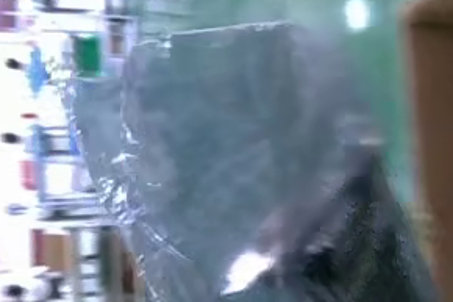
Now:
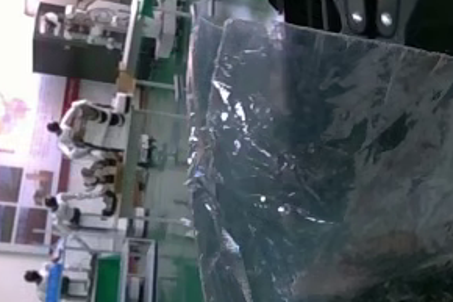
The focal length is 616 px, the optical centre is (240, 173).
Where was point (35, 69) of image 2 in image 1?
out of view
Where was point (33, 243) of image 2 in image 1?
[8, 29]
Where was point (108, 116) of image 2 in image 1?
out of view
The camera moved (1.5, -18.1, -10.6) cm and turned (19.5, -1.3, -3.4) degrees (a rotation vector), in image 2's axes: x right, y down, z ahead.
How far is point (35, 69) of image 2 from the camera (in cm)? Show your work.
Match in image 1: out of view, so can't triangulate
Estimated depth ~ 778.4 cm
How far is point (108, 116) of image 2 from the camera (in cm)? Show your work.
Match in image 1: out of view, so can't triangulate
Estimated depth ~ 565.2 cm
